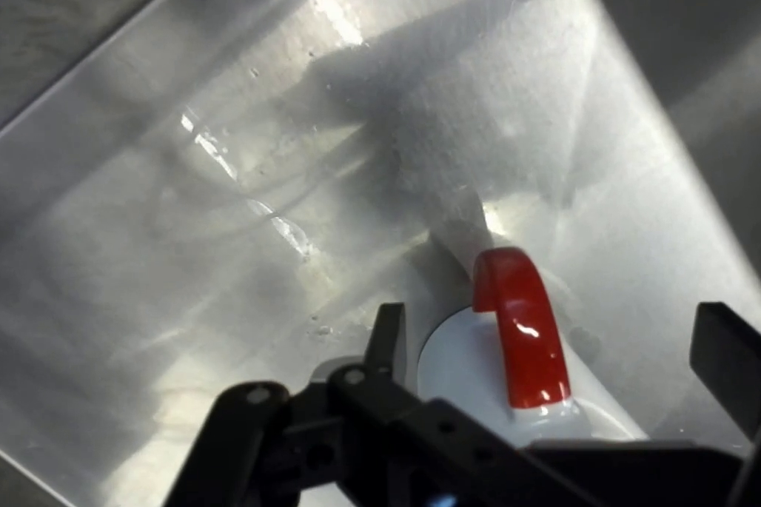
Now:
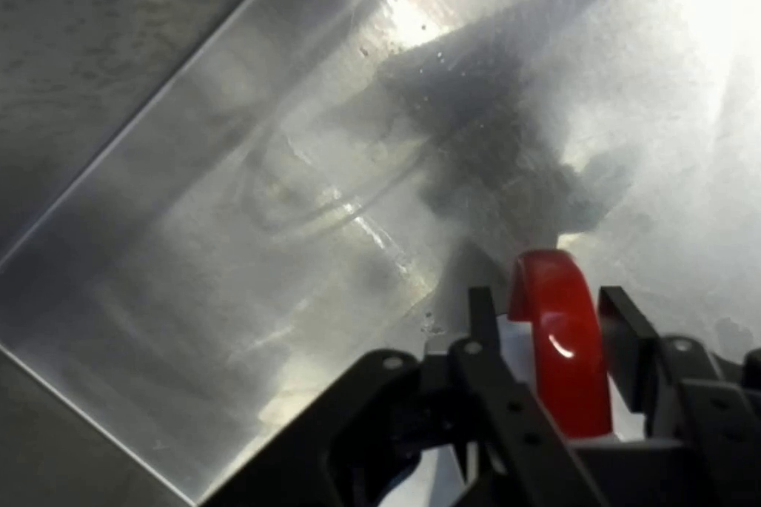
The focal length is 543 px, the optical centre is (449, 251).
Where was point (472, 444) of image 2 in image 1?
on the gripper
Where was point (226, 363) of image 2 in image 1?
[108, 363]
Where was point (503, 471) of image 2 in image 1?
on the gripper
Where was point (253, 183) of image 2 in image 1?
[142, 187]
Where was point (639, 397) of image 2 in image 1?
on the gripper
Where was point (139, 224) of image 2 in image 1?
[17, 222]
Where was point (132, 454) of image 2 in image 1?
[2, 454]
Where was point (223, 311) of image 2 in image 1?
[107, 312]
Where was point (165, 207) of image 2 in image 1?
[47, 206]
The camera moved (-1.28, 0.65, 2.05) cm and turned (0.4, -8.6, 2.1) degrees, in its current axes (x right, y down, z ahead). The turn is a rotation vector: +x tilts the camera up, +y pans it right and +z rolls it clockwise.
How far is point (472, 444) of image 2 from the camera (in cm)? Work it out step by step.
Same point in image 1: it moves with the camera, so can't triangulate
Depth by eye ≈ 10.7 cm
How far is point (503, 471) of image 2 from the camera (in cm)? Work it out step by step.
Same point in image 1: it moves with the camera, so can't triangulate
Depth by eye ≈ 8.5 cm
